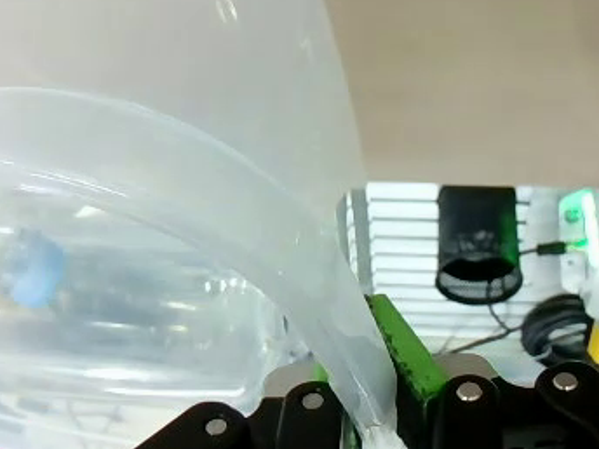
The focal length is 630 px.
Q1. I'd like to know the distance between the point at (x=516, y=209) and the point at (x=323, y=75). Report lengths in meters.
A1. 0.323m

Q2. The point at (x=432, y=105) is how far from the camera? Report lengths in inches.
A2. 13.7in

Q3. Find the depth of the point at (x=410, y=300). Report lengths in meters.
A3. 0.760m

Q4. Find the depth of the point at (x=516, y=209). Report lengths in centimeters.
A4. 57.8cm

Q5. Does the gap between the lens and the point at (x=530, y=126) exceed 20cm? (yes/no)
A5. Yes

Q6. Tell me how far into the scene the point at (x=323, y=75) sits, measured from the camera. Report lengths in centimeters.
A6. 32.8cm

